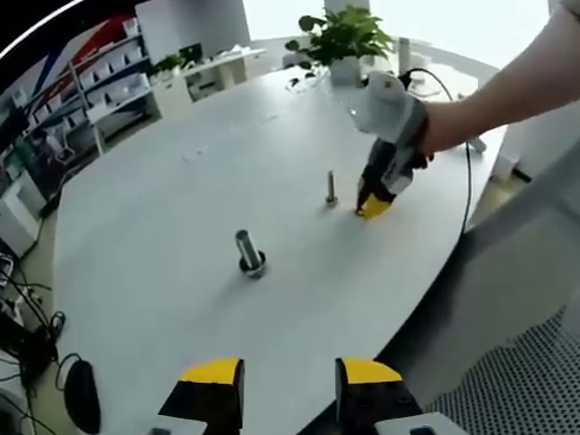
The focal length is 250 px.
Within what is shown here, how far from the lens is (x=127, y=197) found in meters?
0.518

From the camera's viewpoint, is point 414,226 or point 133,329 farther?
point 414,226

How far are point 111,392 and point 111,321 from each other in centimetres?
11.2

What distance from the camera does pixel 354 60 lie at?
78.4cm

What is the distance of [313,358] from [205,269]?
0.191 meters

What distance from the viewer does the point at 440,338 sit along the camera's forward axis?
21.8cm

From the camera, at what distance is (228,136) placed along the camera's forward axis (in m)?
0.648

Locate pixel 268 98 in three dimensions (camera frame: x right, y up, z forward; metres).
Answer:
(-0.080, 0.452, 0.871)

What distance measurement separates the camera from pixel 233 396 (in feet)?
0.231

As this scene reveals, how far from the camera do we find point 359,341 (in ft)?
0.766

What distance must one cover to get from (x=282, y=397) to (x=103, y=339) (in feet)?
0.897

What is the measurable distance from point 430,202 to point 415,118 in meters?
0.180

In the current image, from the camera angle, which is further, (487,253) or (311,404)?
(487,253)

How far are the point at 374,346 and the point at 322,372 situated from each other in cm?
6.1

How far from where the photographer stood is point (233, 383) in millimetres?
78

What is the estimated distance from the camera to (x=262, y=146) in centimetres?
56.6

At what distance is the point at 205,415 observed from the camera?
5.8 cm

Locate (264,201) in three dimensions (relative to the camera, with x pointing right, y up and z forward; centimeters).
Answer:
(-4.2, 2.7, 41.8)

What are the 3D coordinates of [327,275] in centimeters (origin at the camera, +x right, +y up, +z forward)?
(4.6, -7.0, 29.9)

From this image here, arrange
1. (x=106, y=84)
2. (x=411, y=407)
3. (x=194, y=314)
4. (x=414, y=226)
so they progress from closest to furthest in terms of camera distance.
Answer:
(x=411, y=407)
(x=194, y=314)
(x=414, y=226)
(x=106, y=84)

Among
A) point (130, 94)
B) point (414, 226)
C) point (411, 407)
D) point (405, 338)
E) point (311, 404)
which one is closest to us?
point (411, 407)

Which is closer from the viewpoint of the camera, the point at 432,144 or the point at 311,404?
the point at 311,404

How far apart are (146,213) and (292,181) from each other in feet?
0.984
